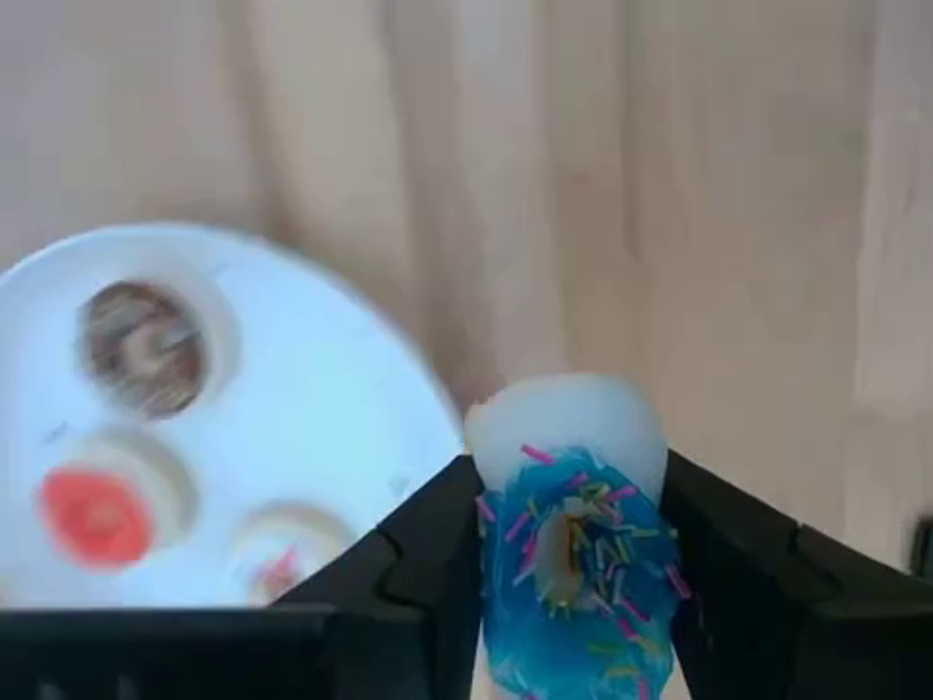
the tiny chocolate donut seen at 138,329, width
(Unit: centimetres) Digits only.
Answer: 4.5
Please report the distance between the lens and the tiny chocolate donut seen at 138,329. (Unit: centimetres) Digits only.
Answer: 20.2
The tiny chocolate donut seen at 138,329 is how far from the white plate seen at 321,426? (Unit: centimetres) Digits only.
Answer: 6.7
